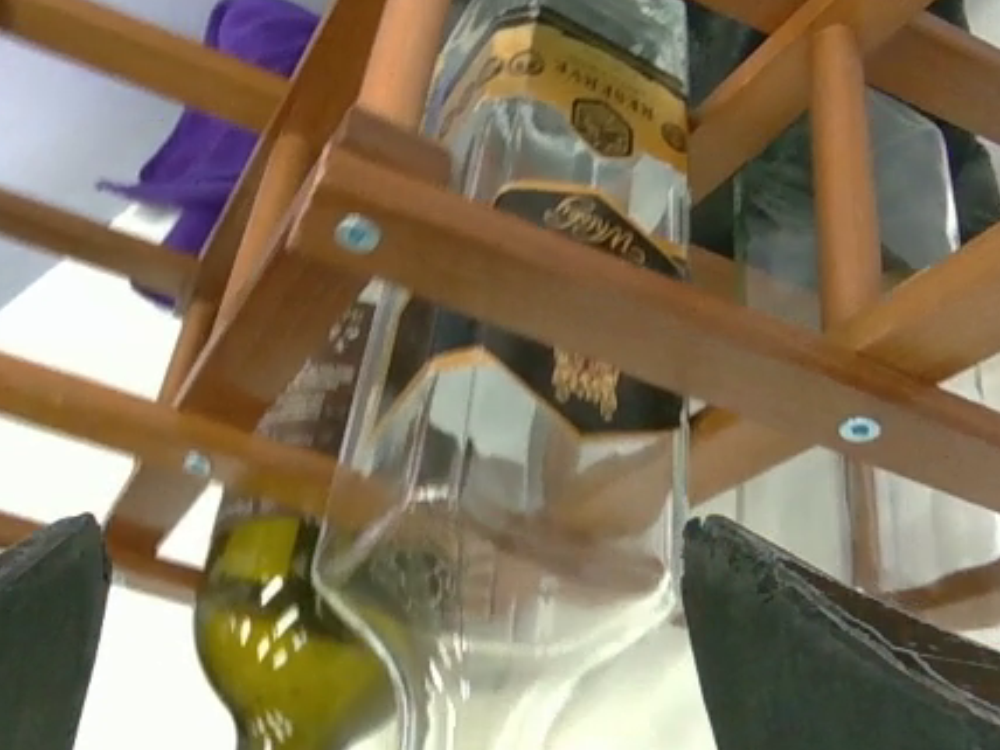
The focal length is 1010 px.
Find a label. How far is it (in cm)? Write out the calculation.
Location: (547, 61)
Opposite edges: (463, 71), (685, 97)
Apparent span = √((685 - 463)² + (97 - 71)²) = 224 px
Real span ≈ 6.1 cm
Distance = focal length × real span / apparent span = 1010 × 6.1 / 224 = 27.5 cm
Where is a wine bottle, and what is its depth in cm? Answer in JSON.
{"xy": [293, 669], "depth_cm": 28.2}
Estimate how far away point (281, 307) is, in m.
0.210
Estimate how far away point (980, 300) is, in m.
0.172
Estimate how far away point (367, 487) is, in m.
0.213
